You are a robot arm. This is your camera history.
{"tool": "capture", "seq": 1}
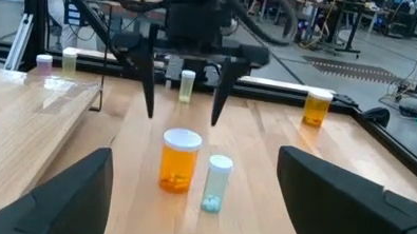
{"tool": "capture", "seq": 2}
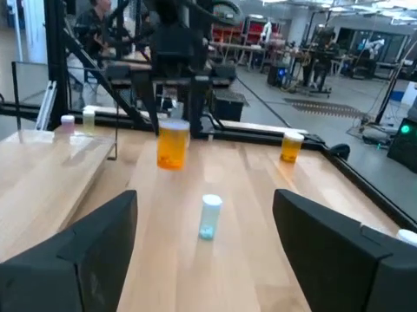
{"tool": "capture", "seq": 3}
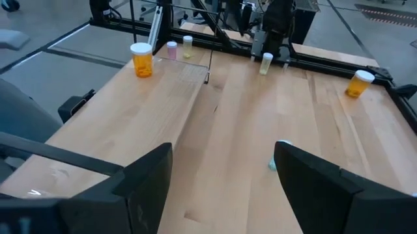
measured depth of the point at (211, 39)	73.2 cm
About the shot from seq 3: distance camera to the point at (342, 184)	6.4 cm
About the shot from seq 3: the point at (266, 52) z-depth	66.9 cm
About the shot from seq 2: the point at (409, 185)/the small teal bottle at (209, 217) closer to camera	the small teal bottle at (209, 217)
